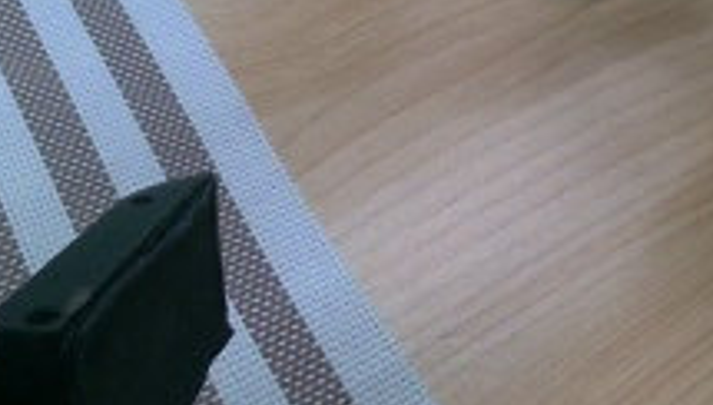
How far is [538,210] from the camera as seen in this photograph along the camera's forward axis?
0.181m

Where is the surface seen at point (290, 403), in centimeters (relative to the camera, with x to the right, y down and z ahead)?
(-1.3, 4.1, 15.3)

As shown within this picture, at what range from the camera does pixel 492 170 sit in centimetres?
18.6

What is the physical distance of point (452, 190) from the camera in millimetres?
182

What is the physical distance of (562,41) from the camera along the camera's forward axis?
0.693 feet

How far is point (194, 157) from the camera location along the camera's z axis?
0.591 ft

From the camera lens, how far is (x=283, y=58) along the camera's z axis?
0.651 feet

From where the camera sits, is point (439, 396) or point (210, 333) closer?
point (210, 333)

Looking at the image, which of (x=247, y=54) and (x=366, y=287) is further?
(x=247, y=54)

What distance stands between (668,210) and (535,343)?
0.056 m

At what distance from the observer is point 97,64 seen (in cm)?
19.2

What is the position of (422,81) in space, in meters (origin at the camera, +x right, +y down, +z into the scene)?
(0.019, -0.034, 0.198)

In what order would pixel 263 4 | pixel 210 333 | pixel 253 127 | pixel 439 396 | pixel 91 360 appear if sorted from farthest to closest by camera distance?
pixel 263 4 > pixel 253 127 > pixel 439 396 > pixel 210 333 > pixel 91 360

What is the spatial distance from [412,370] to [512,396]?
0.023 meters

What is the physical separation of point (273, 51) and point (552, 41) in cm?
8.3

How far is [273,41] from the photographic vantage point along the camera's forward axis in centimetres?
20.1

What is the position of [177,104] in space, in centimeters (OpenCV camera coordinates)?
(-4.4, -2.5, 18.7)

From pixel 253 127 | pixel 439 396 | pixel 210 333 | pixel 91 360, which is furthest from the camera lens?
pixel 253 127

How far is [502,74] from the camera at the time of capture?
203mm

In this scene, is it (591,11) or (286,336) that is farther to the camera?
(591,11)

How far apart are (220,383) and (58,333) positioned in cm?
9.2

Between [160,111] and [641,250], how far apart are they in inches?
4.99
